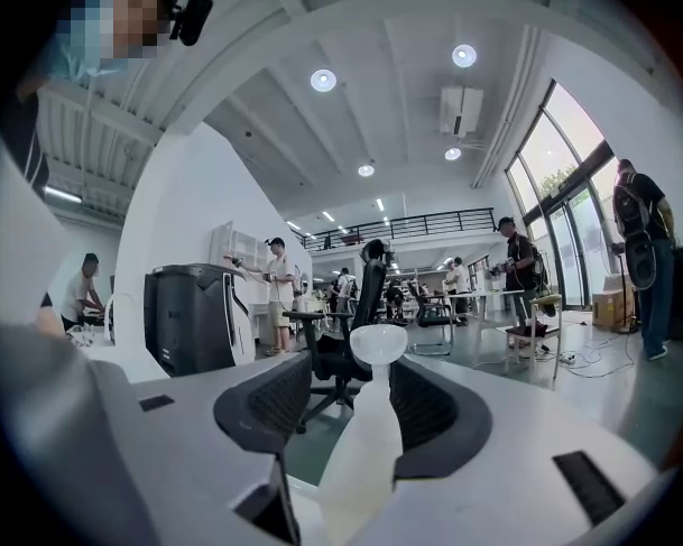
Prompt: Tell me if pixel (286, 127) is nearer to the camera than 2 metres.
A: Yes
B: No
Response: B: No

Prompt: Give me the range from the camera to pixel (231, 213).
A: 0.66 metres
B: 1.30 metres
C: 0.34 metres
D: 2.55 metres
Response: D: 2.55 metres

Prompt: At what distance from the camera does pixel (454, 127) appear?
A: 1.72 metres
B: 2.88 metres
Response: B: 2.88 metres

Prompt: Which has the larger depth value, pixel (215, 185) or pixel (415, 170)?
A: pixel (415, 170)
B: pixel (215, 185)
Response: A: pixel (415, 170)

